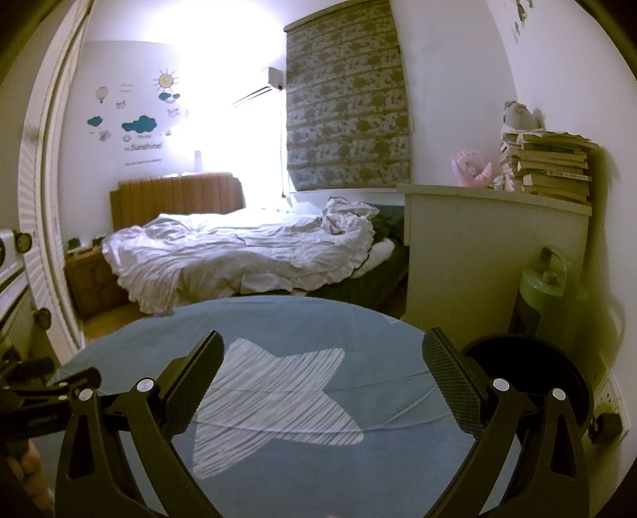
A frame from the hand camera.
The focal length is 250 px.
From the camera, how far is the spot at [179, 291] in metres? Return JSON. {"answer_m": 0.66}
which is nearer, the spot at [425, 277] or the spot at [223, 224]
Return JSON. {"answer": "spot at [425, 277]"}
Check if the spot at [186, 134] is closer to camera than the spot at [356, 67]. Return JSON. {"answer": false}
Depth reading at the spot at [310, 118] in metres? Return JSON. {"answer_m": 2.04}
Give an estimate of the distance between the spot at [356, 67] and the spot at [186, 134]. (Unit: metres) Return JSON. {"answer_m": 1.91}
So how far away from us is the spot at [319, 202] in this picture in metres? Return JSON. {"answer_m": 2.26}
